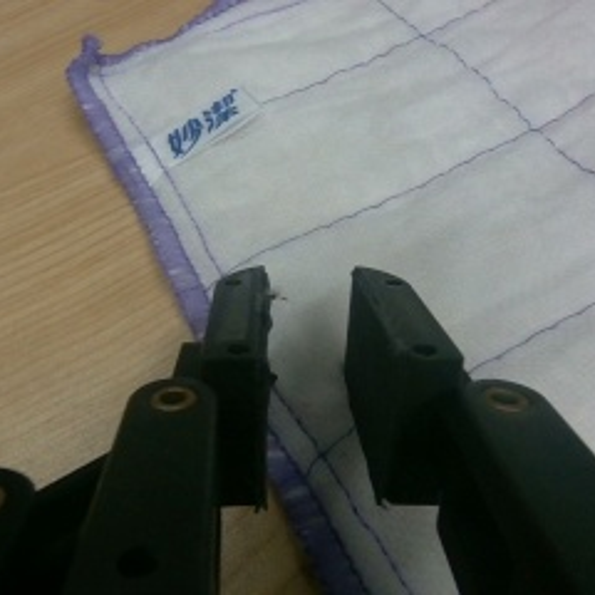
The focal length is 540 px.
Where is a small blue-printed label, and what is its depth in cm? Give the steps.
Location: (209, 125)
Opposite edges: (159, 157), (251, 97)
Apparent size = √((251 − 159)² + (157 − 97)²) = 110 px
Real size ≈ 3.2 cm
Depth = focal length × real size ÷ apparent size = 540 × 3.2 ÷ 110 = 15.7 cm
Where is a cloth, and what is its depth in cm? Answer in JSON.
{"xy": [511, 149], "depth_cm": 13.5}
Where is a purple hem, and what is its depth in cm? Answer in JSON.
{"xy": [306, 514], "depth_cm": 9.9}
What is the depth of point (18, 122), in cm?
16.0
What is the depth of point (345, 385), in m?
0.107
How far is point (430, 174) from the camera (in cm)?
13.4
